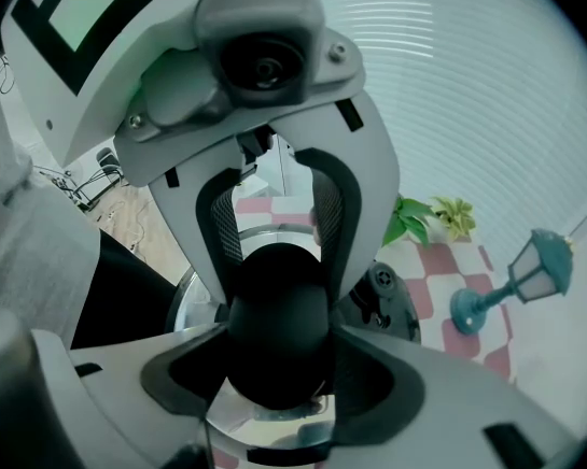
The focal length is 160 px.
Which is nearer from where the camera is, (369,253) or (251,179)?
(369,253)

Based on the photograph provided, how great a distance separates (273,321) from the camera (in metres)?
0.076

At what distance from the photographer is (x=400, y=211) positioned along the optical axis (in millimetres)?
226

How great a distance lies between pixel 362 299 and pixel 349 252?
0.041m

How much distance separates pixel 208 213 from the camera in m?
0.088

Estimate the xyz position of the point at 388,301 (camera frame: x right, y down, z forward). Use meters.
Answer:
(0.068, 0.046, 0.103)

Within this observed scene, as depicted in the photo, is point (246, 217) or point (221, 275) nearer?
point (221, 275)

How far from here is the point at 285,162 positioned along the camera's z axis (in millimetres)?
869

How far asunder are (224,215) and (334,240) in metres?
0.074

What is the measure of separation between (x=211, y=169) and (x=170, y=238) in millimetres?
1778

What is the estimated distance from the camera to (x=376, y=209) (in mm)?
85

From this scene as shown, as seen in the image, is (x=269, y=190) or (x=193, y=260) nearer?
(x=193, y=260)

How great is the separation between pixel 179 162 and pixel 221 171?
23 millimetres

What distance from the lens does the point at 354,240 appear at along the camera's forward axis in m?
0.093

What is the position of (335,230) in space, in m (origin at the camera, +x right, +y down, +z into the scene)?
(0.026, -0.002, 0.101)

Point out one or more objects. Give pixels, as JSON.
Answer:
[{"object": "plant", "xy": [455, 217]}]

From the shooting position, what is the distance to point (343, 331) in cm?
7.1

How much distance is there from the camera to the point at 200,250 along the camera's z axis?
0.299 feet
